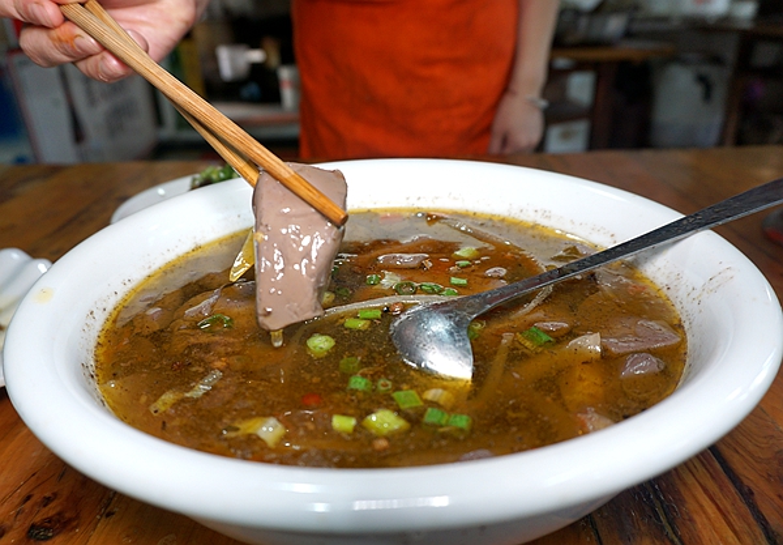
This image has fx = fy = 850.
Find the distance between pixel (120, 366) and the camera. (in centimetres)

34.6 cm

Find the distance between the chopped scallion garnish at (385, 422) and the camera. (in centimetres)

30.7 cm

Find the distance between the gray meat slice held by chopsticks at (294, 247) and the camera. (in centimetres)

34.1 cm

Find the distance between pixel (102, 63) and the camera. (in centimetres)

42.8 cm

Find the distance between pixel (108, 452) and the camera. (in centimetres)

25.6 cm

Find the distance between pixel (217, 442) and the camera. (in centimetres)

30.4 cm

